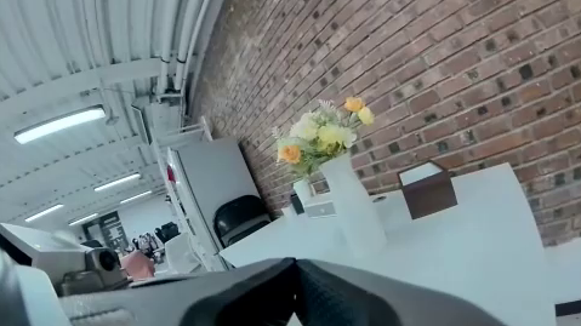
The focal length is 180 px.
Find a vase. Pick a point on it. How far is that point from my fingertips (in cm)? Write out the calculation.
Where the fingertips would meet: at (279, 257), depth ~ 10.7 cm
Vase: at (357, 218), depth ~ 39.6 cm
Forward = object depth - fingertip depth = 39.6 - 10.7 = 28.9 cm
Right of the fingertips ~ 15.9 cm
Down from the fingertips ~ 5.5 cm
Straight-line distance = sqrt(forward**2 + right**2 + down**2) = sqrt(28.9**2 + 15.9**2 + 5.5**2) = 33.4 cm
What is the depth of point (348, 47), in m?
0.695
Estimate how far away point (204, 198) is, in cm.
130.9
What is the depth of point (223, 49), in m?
1.425
